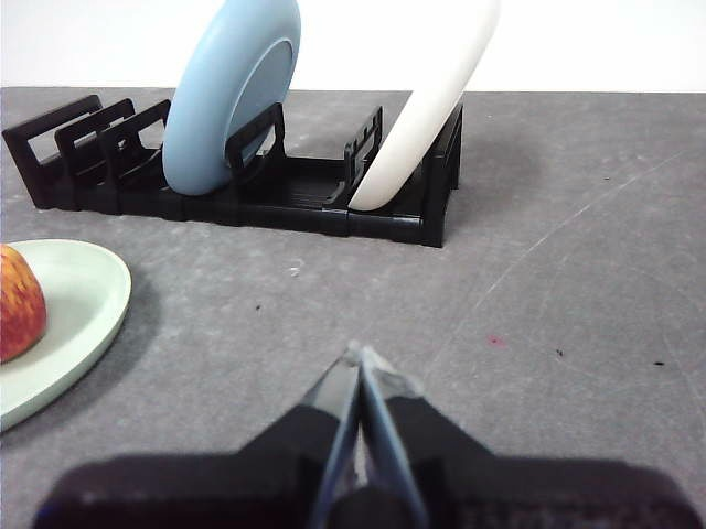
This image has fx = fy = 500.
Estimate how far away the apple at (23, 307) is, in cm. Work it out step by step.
Real size ≈ 5.9 cm
Opposite edges: (23, 257), (23, 353)
Apparent size = 353 − 257 = 96 px
Distance = focal length × real size ÷ apparent size = 500 × 5.9 ÷ 96 = 30.7 cm
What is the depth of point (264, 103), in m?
0.445
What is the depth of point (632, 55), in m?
0.655
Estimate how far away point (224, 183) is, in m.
0.444
